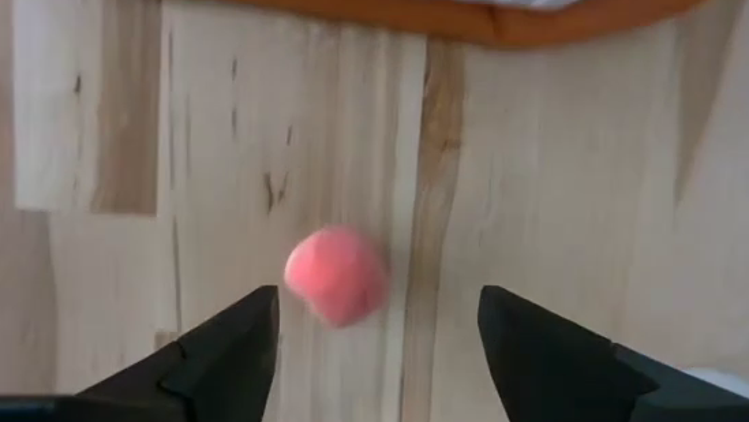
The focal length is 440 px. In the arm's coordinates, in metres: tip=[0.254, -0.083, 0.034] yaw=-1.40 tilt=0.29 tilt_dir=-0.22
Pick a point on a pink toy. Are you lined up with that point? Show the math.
Pink toy: at (334, 269)
Where the gripper would land: (366, 281)
Gap right in the image ≈ -0.011 m
Gap up in the image ≈ 0.004 m
Image right, in the arm's axes = (cos(yaw), sin(yaw)) = (cos(-1.40), sin(-1.40)) = (0.170, -0.985)
Image up, in the arm's axes = (-sin(yaw), cos(yaw)) = (0.985, 0.170)
Move = gap right · image right + gap up · image up = -0.011 · (0.170, -0.985) + 0.004 · (0.985, 0.170) = (0.002, 0.012) m
Goal = tip + move = (0.254, -0.083) + (0.002, 0.012) = (0.256, -0.071) m
Distance to move = √(0.002² + 0.012²) = 0.012 m
Lined up (within 0.02 m)? 0.012 < 0.02, so yes
